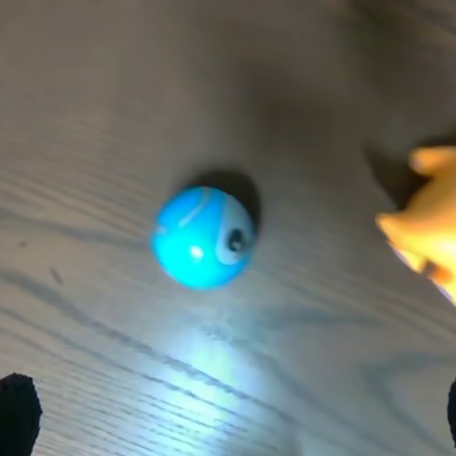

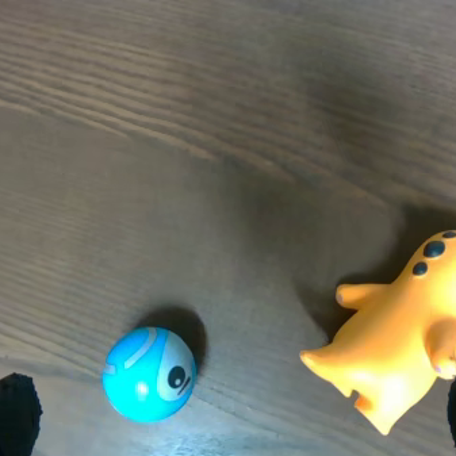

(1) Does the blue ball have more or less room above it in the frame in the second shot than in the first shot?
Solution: more
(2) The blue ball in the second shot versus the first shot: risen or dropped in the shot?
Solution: dropped
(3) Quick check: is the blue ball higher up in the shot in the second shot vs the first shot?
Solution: no
